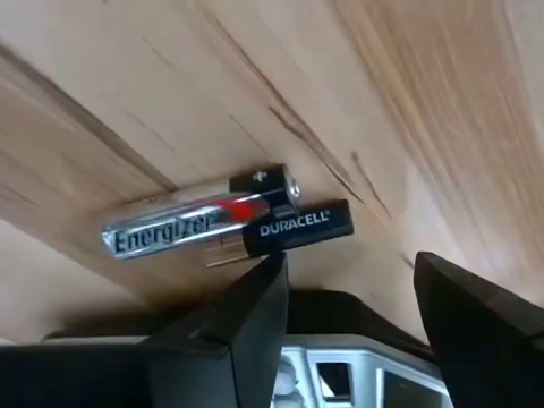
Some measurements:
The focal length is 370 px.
[request] If sunlight bounced off a mirror at the silver battery located at [197, 227] and landed on the black battery located at [297, 222], which way in the frame would the reflected light travel, right or left? Return JSON.
[reply] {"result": "right"}
[request] If a wiper moved rightward across the whole photo, which would it pass later, the silver battery located at [197, 227] or the black battery located at [297, 222]? Return JSON.
[reply] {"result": "the black battery"}
